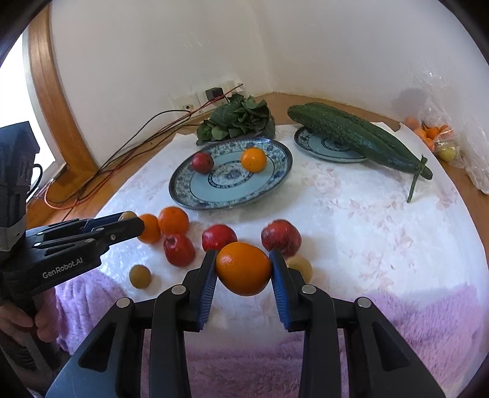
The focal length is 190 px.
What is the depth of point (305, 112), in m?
0.287
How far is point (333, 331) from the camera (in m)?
0.050
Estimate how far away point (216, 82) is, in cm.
58.0
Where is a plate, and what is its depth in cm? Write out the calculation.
Pixel: (183, 187)
Edges: (168, 186), (293, 160)
Span in the image = sqrt((293 - 168)**2 + (186 - 160)**2) = 128 px
Physical span ~ 17.5 cm
Distance = focal length * physical span / span in the image = 190 * 17.5 / 128 = 26.0 cm
